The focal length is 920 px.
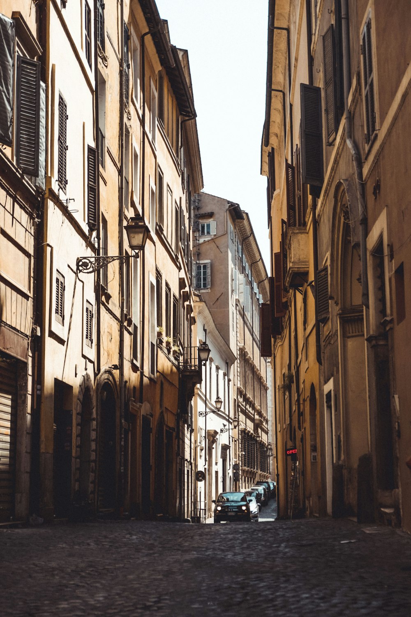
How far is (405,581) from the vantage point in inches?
260

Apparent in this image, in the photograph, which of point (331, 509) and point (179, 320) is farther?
point (179, 320)

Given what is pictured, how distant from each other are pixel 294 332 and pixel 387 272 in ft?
57.6

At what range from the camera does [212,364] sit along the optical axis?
49062mm

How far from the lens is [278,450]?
41531 mm

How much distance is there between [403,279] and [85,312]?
913cm

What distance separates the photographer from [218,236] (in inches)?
2391

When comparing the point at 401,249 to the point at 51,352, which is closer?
the point at 401,249

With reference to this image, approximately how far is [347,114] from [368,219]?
236 cm

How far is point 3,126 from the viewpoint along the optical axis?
12.3 meters

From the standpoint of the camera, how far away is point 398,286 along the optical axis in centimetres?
1062

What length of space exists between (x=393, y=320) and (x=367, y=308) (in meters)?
1.67

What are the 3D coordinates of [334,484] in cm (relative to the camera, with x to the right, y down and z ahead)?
(226, 307, 1603)

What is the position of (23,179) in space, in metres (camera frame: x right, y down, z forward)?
(-2.80, -1.98, 14.13)

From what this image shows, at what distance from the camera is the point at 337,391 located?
52.9 ft

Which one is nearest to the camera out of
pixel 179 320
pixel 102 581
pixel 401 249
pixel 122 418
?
pixel 102 581

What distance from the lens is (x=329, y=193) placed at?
17.1 meters

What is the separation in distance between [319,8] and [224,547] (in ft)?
39.0

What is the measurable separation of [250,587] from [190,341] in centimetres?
3215

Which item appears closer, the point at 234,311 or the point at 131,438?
the point at 131,438

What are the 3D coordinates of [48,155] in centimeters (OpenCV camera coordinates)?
(-271, -265, 1588)

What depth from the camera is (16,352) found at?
45.5ft

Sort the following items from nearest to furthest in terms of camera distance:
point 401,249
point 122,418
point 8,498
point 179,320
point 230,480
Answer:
point 401,249
point 8,498
point 122,418
point 179,320
point 230,480
